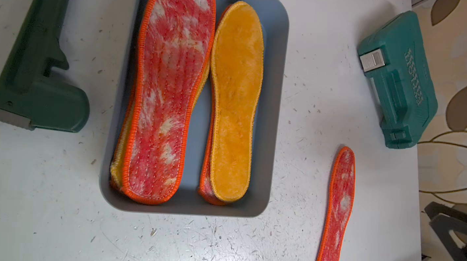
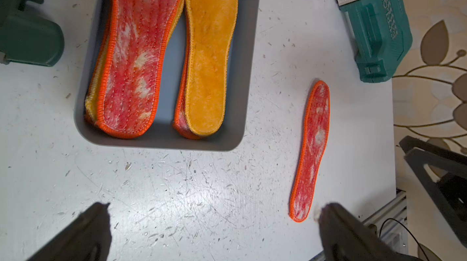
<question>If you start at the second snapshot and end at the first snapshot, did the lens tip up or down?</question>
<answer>up</answer>
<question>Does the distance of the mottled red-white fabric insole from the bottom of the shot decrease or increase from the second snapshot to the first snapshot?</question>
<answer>decrease</answer>
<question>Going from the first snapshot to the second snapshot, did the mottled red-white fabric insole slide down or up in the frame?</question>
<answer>up</answer>
